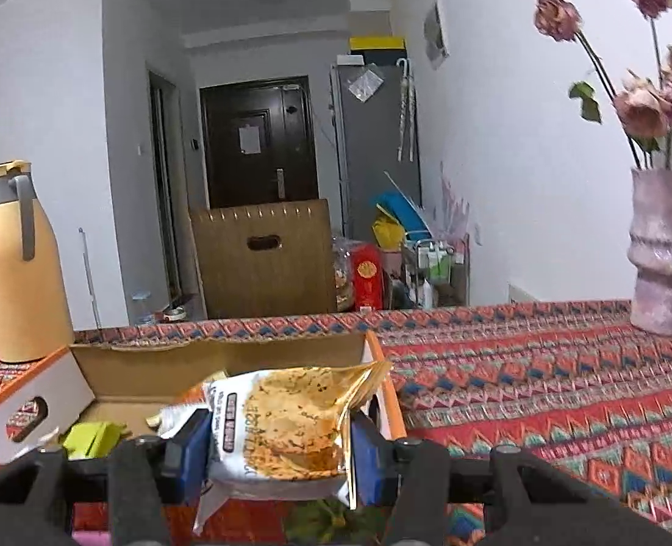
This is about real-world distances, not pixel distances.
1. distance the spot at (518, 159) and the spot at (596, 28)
64 centimeters
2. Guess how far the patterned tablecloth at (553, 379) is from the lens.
45 centimeters
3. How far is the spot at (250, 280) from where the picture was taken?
122 centimeters
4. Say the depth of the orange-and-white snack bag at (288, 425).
13 centimeters
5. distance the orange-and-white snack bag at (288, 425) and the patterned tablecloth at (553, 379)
41 centimeters
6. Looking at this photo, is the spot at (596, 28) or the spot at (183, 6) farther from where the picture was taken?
the spot at (183, 6)
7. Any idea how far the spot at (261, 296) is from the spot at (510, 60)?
113 centimeters
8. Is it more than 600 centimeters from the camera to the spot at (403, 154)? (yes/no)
no
